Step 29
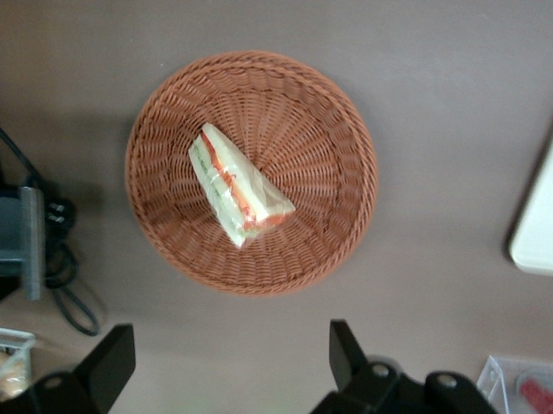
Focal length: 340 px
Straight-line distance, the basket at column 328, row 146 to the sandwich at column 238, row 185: 0.137 meters.
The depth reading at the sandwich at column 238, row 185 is 0.343 meters.
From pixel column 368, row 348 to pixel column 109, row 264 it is 0.418 meters.
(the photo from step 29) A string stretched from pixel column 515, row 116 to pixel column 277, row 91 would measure 0.290 meters.
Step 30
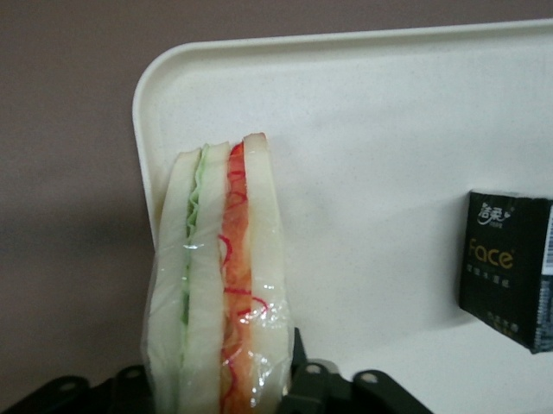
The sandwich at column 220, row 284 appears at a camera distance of 0.110 meters.
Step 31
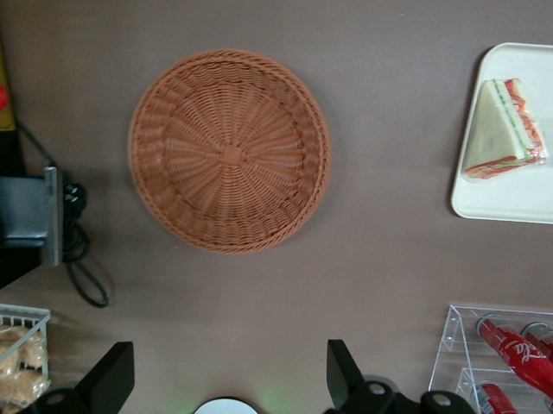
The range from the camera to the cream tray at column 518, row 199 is 0.547 meters.
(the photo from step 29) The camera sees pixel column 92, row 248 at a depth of 0.485 meters.
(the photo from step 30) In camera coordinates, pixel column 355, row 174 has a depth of 0.189 meters.
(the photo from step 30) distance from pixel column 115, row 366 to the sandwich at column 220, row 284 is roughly 0.122 meters
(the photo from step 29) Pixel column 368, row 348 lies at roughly 0.529 meters from the camera.
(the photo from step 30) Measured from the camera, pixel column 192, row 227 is 0.124 meters away.
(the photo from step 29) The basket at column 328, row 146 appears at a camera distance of 0.416 meters.
